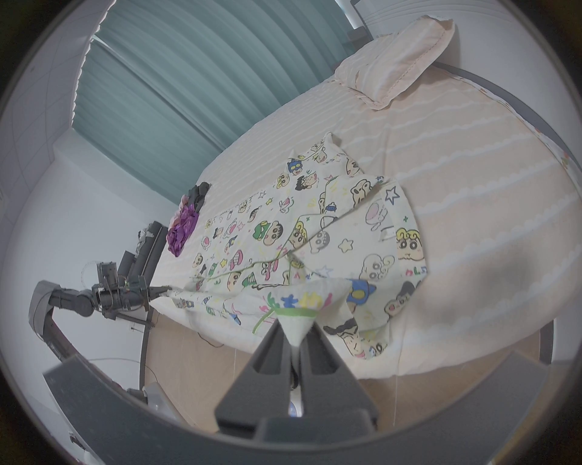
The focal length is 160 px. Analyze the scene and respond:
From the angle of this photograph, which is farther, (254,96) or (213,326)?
(254,96)

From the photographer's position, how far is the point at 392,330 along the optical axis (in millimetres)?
143

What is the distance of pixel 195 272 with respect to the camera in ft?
1.477

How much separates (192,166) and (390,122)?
2.219 metres

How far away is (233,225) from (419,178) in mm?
465

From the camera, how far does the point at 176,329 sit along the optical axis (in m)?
1.216

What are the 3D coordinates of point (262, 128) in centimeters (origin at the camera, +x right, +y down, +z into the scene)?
(-19.3, -70.8, 93.8)

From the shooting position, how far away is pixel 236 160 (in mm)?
848

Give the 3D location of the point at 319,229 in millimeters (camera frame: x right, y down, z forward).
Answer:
(48, -5, 260)

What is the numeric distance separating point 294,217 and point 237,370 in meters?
0.922

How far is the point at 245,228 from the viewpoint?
1.317ft

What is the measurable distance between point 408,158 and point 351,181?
0.409 ft

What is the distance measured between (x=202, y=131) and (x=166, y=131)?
0.478 metres

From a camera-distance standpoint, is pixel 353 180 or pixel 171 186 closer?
pixel 353 180

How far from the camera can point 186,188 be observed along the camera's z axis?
2.089 meters

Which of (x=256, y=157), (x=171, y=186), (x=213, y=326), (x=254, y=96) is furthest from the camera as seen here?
(x=171, y=186)

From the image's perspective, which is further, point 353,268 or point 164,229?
point 164,229

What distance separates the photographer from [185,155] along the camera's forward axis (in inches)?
64.23

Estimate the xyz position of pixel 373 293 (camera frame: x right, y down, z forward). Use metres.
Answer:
(0.091, 0.066, 0.153)

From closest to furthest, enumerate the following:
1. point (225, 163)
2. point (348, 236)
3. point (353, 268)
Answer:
point (353, 268), point (348, 236), point (225, 163)

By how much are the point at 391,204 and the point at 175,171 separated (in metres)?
2.540

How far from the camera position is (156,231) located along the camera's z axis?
2.029m

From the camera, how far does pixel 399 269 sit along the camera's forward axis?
159 mm
